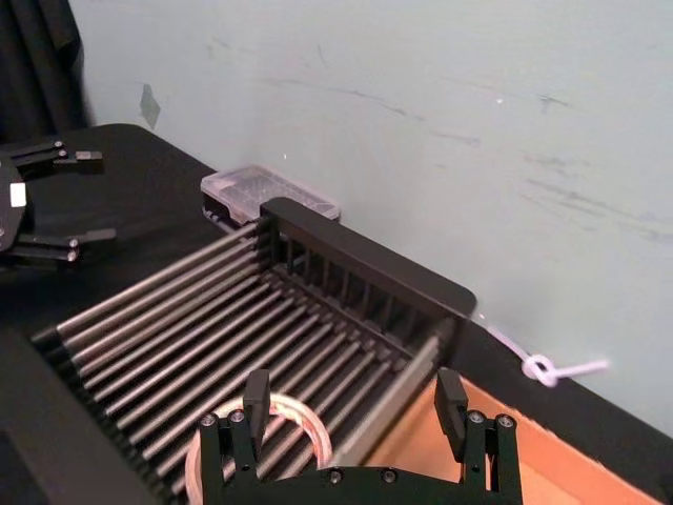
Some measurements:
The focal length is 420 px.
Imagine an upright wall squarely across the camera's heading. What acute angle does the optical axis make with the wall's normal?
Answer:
36 degrees
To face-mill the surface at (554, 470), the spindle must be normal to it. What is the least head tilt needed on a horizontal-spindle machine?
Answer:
3 degrees
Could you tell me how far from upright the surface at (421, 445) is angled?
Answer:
89 degrees
